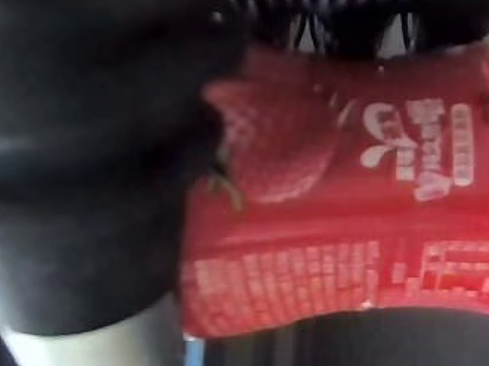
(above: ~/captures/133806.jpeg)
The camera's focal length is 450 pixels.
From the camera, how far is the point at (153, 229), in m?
0.063
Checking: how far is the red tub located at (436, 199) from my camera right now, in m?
0.076
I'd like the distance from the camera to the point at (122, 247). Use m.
0.061
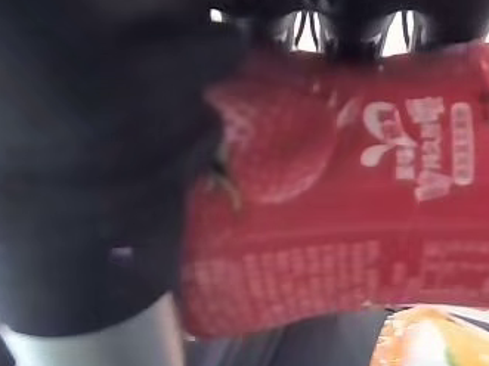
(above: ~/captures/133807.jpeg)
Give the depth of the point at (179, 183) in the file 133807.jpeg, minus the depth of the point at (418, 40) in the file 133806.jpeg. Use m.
-0.035
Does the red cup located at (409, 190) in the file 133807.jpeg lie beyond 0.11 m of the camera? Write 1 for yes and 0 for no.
0
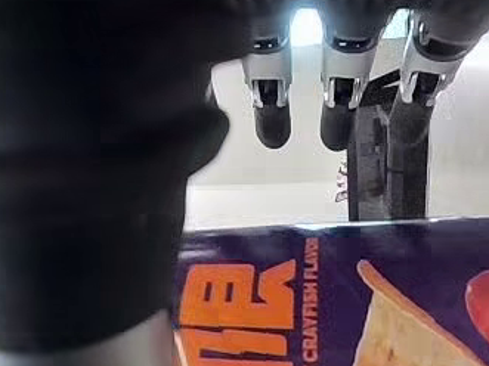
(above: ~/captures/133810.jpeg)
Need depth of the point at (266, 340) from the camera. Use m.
0.092
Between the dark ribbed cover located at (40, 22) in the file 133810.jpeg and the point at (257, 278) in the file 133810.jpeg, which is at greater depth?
point at (257, 278) in the file 133810.jpeg
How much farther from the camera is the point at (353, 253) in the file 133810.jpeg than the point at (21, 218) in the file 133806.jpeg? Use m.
0.044
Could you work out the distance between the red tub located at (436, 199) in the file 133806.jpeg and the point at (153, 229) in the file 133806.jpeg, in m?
0.048
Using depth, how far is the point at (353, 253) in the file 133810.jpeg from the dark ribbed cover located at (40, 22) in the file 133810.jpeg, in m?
0.074
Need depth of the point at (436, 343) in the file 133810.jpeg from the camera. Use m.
0.086
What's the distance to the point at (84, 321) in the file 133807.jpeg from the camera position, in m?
0.064
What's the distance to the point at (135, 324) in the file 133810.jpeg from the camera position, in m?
0.065
